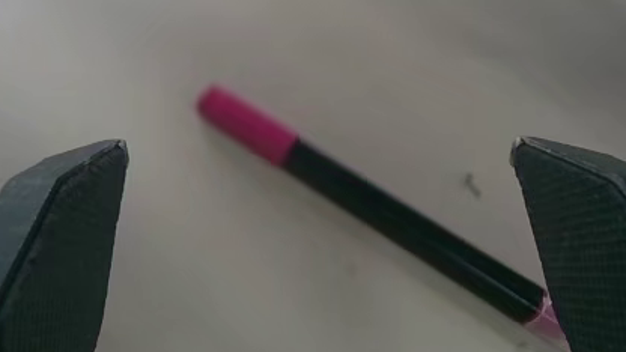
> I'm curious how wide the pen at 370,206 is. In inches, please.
Just about 0.4 inches.
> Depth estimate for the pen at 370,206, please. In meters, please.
Looks like 0.166 meters.
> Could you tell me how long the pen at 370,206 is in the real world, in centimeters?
11.2 centimeters.
